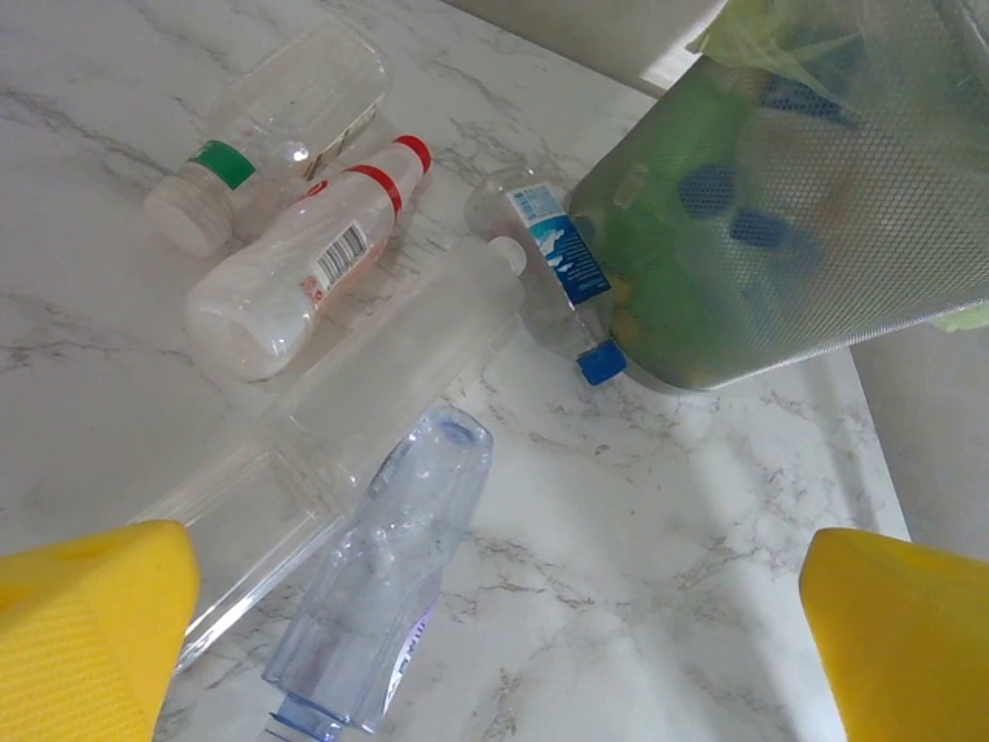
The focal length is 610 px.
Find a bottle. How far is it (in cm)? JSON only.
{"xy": [252, 313], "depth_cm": 27.5}
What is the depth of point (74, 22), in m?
0.338
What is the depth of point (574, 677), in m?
0.365
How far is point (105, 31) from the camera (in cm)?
34.5
